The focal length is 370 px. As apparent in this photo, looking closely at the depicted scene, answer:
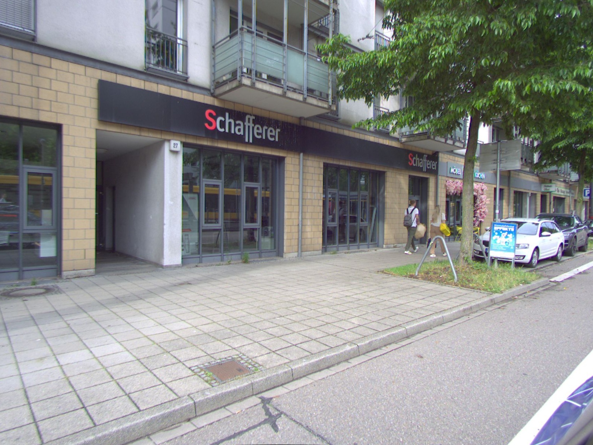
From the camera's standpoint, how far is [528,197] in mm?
26746

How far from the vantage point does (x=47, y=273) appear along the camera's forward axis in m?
7.27

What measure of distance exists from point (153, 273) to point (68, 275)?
1622mm

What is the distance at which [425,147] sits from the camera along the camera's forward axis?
16585mm

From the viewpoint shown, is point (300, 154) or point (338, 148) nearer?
point (300, 154)

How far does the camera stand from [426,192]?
17.2 metres

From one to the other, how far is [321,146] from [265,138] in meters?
2.29

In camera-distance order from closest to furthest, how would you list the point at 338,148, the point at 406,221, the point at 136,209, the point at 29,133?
the point at 29,133 < the point at 136,209 < the point at 338,148 < the point at 406,221

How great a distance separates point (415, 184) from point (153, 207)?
1186cm

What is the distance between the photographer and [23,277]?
702cm

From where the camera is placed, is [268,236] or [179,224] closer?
[179,224]

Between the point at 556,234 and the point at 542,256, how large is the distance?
1363mm

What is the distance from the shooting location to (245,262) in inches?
387

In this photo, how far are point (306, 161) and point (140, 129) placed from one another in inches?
204

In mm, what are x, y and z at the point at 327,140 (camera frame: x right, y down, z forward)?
(1004, -2579, 12007)

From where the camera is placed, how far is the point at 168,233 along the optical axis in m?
8.68

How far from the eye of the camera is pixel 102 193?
12.4 m

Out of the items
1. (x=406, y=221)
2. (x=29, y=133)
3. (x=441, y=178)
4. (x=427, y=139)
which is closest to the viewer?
(x=29, y=133)

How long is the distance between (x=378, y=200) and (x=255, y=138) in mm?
6732

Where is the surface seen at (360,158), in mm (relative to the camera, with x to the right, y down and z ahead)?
(2284, -2200, 13243)

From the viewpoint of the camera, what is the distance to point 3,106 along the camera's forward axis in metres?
6.41

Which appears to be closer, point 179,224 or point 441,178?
point 179,224

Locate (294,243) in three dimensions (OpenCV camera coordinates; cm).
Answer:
(-6, 61, 1138)
